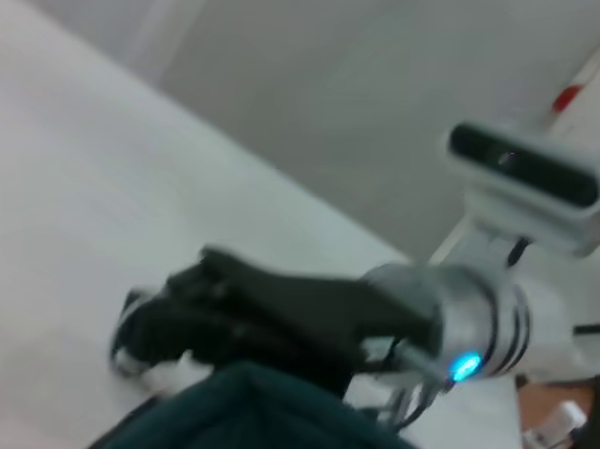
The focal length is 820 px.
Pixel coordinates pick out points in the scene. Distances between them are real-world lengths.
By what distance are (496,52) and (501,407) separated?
0.909m

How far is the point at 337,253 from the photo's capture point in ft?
2.383

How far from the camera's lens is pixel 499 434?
0.646 m

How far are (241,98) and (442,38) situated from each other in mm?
377

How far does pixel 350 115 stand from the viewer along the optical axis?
59.82 inches

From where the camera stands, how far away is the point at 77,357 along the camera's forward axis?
0.456 metres

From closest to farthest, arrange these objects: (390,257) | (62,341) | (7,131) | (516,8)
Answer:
(62,341) → (7,131) → (390,257) → (516,8)

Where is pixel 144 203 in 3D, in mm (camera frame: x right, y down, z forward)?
(-115, -16, 616)

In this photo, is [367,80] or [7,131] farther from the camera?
[367,80]

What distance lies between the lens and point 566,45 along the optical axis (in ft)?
4.710

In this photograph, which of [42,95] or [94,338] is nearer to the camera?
[94,338]

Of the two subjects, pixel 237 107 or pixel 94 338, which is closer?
pixel 94 338

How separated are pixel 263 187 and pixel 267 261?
0.113 meters

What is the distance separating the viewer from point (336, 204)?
5.301 ft

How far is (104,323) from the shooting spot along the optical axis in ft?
1.607

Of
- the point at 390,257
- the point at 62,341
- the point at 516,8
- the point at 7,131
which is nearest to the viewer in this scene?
the point at 62,341

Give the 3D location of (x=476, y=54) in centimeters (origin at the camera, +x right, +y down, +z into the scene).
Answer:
(31.1, -30.1, 145.2)

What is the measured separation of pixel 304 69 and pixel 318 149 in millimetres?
157

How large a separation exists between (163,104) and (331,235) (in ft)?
0.638

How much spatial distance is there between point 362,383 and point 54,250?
0.232m

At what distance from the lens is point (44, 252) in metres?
0.510

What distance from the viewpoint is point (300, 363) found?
1.129ft

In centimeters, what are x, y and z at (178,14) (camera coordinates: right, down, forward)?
(-19.6, -34.1, 134.3)
